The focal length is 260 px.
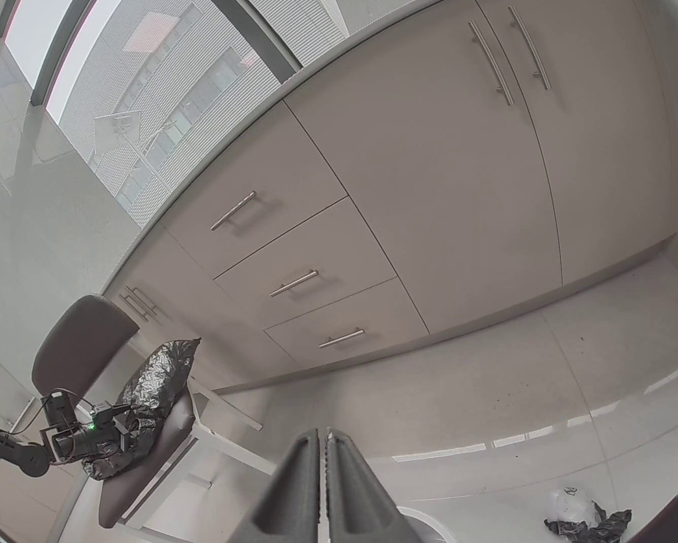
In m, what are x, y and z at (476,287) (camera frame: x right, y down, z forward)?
(0.333, 0.034, 0.599)

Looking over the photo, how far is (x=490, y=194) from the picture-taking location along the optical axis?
0.47 meters

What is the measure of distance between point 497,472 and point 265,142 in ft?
2.73

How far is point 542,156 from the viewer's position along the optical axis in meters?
0.41

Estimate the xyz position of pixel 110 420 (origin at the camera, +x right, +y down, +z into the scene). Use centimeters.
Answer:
(-42.9, 27.5, 33.6)

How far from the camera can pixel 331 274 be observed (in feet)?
2.08

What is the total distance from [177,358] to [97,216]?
3.660 ft

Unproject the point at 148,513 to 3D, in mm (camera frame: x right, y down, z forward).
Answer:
(-413, 530, 342)

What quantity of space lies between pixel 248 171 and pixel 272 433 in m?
0.89

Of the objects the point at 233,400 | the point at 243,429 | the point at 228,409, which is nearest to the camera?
the point at 228,409

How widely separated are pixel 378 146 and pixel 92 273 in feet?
4.74

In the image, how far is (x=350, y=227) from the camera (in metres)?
0.56

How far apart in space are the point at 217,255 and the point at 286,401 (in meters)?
0.66

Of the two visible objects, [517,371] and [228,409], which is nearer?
[517,371]

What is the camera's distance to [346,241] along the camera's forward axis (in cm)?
57.7

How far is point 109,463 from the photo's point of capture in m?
0.34

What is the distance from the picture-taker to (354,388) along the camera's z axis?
0.84m

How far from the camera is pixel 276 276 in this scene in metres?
0.66

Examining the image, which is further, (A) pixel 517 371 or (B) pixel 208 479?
(B) pixel 208 479

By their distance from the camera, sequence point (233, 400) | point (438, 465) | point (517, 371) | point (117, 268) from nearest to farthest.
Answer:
point (438, 465) → point (517, 371) → point (117, 268) → point (233, 400)

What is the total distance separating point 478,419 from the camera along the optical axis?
0.55 metres

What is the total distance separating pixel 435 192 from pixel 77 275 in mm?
1559
